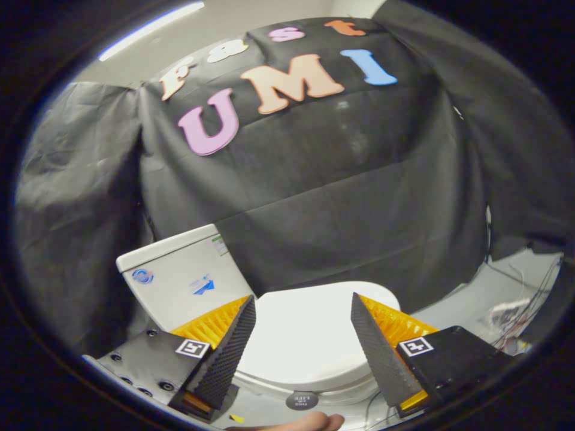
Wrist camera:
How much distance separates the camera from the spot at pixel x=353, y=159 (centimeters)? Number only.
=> 64.1
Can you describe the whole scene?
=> A fisheye view looks past a two-jawed gripper with black and orange fingers toward a white toilet with its lid closed. Behind it hangs black cloth with colourful letters spelling "Fast UMI". Part of a person's hand shows at the bottom edge.
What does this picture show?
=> It shows a gripper with two black and orange fingers in front of a white toilet, with a black cloth backdrop bearing colourful letters.
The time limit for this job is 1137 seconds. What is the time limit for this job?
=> 1137 seconds
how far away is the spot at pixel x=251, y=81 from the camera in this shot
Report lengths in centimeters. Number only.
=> 62.0
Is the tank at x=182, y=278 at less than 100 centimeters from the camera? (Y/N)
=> Y.
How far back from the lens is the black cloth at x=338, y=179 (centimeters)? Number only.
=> 66.2
